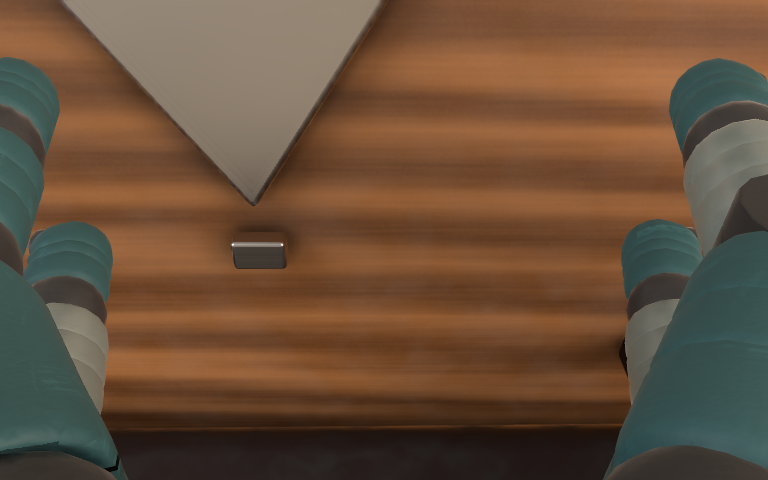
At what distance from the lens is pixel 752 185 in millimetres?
76

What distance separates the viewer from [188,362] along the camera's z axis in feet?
1.538

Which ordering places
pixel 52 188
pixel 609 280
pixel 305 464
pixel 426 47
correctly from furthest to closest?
pixel 305 464 > pixel 609 280 > pixel 52 188 > pixel 426 47

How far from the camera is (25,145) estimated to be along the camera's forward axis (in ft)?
0.302

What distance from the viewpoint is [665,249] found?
12.7 centimetres

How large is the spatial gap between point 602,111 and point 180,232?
267mm

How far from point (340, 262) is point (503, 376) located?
17.4cm

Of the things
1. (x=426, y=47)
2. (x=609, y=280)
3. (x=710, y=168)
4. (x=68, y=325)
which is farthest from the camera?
(x=609, y=280)

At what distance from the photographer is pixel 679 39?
1.044 ft

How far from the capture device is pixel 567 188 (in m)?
0.375

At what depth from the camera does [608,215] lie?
388 millimetres

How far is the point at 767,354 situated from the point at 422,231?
0.341 m

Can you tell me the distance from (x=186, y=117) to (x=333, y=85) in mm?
81

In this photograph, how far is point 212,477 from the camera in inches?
17.60

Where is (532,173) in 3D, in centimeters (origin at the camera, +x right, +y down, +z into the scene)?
(9.0, -4.0, 36.8)

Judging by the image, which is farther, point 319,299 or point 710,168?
point 319,299

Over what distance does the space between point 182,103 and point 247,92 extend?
0.116ft

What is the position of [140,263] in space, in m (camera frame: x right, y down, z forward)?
(-0.163, 0.016, 0.407)

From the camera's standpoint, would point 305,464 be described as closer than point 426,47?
No

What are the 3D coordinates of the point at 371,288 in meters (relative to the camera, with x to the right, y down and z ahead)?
(-0.009, 0.034, 0.424)

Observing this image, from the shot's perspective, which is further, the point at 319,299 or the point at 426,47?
the point at 319,299

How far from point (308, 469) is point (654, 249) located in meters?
0.383

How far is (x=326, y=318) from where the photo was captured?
0.442 m
